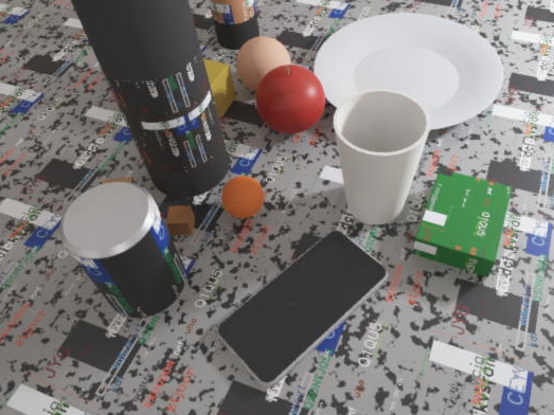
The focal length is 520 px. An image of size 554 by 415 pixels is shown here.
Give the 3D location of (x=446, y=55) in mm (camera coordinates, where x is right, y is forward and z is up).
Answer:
(219, 651, 196)

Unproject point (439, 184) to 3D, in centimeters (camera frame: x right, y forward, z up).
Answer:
(15.9, 49.7, 2.2)

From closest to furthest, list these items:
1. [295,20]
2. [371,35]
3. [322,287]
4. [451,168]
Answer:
[322,287]
[451,168]
[371,35]
[295,20]

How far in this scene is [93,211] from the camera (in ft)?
1.354

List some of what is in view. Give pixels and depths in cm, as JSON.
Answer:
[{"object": "plate", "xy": [413, 64], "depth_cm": 64.9}, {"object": "ball", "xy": [260, 59], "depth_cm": 59.5}, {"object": "can", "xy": [124, 248], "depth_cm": 39.2}, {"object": "cup", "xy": [379, 131], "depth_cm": 49.3}]

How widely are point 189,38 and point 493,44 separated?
434 mm

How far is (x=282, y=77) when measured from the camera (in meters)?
0.551

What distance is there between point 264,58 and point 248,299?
0.935ft

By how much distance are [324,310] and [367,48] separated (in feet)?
1.254

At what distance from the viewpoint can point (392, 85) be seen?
24.73 inches

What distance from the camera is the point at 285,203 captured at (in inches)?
21.17

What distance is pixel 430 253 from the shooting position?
47.1 cm

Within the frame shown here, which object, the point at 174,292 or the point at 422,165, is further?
the point at 422,165

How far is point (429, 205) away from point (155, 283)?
25.9 cm

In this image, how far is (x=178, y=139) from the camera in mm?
489

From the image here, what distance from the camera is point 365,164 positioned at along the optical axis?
0.429 metres

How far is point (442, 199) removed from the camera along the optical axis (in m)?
0.486
